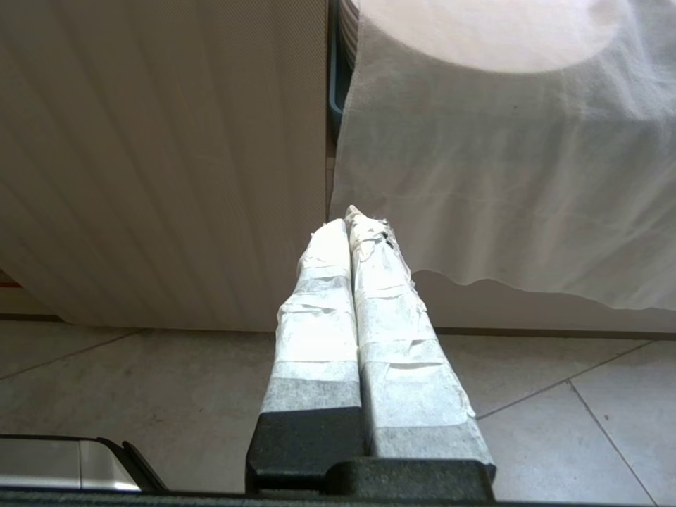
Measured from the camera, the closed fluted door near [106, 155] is 37 cm away.
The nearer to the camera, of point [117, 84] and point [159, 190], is point [117, 84].
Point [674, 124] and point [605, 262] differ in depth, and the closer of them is point [674, 124].
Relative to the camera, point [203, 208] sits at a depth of 43 cm.
